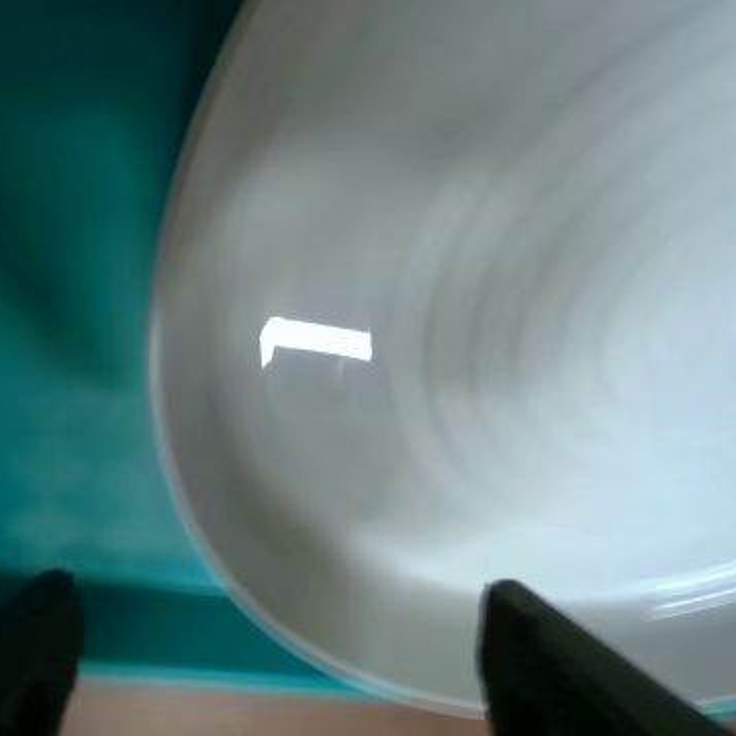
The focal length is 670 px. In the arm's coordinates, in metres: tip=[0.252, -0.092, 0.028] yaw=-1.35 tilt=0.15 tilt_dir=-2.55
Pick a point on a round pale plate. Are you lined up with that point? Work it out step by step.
Round pale plate: at (546, 315)
Going straight down, the gripper lands at: (269, 476)
Gap right in the picture ≈ 0.044 m
Gap up in the picture ≈ 0.030 m
Picture right, in the arm's axes = (cos(yaw), sin(yaw)) = (cos(-1.35), sin(-1.35)) = (0.219, -0.976)
Picture up, in the arm's axes = (-sin(yaw), cos(yaw)) = (0.976, 0.219)
Move = gap right × picture right + gap up × picture up = 0.044 × (0.219, -0.976) + 0.030 × (0.976, 0.219) = (0.039, -0.036) m
Goal = tip + move = (0.252, -0.092) + (0.039, -0.036) = (0.291, -0.128) m
Distance to move = √(0.039² + (-0.036)²) = 0.053 m
Lined up (within 0.02 m)? 0.053 ≥ 0.02, so no
